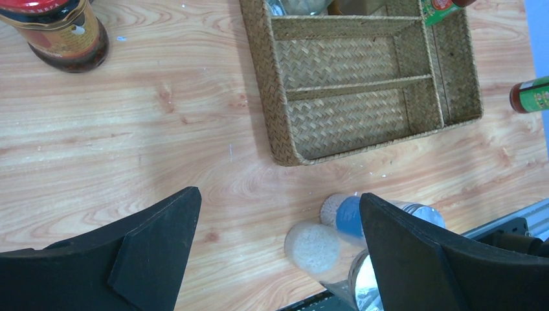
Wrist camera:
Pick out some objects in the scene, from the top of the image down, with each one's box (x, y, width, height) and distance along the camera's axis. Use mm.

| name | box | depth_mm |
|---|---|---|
| woven basket | [241, 0, 242, 166] | 336 |
| glass sauce jar | [0, 0, 109, 73] | 216 |
| clear plastic canister | [284, 221, 84, 85] | 281 |

